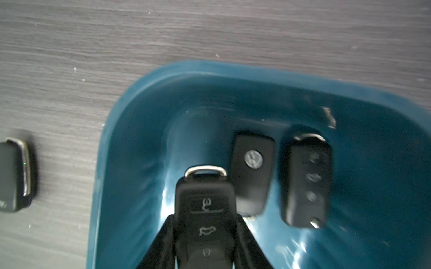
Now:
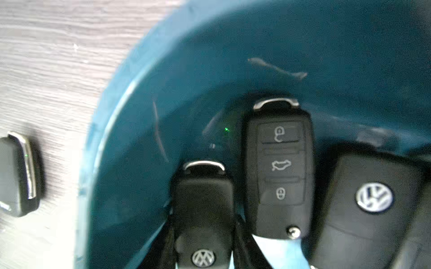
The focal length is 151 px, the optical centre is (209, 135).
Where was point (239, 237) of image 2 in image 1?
on the gripper
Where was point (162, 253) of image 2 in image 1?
on the gripper
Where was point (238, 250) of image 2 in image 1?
on the gripper
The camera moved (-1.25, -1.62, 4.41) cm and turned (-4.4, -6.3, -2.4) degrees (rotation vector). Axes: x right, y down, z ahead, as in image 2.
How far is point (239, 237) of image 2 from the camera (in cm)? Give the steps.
In image 1: it moves with the camera, so can't triangulate
Estimated depth ≈ 7.3 cm
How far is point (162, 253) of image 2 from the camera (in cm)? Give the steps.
In image 1: it moves with the camera, so can't triangulate
Estimated depth ≈ 6.6 cm
